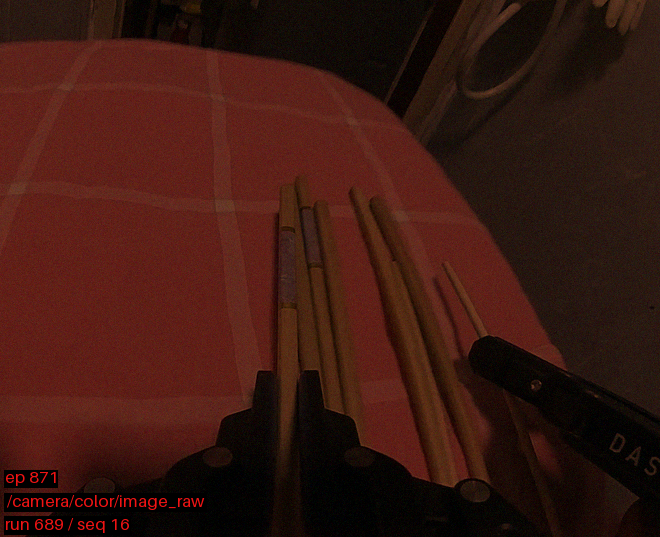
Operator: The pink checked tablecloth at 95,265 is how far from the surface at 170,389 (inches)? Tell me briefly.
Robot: ~2.4 inches
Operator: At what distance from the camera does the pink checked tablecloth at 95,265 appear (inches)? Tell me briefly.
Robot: Depth: 5.1 inches.
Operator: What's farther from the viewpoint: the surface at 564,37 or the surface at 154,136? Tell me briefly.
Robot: Looks like the surface at 564,37.
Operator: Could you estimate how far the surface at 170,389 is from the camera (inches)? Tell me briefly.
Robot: Around 4.6 inches.
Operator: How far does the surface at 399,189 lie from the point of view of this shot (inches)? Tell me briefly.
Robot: The depth is 9.7 inches.
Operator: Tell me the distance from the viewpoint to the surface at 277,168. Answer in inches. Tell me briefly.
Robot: 8.4 inches, roughly.
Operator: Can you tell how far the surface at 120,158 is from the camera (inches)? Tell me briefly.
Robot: 6.7 inches from the camera.
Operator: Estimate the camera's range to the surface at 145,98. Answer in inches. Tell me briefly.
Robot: I'd estimate 8.1 inches.
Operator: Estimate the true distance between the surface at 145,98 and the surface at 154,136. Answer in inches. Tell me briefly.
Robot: Roughly 1.7 inches.
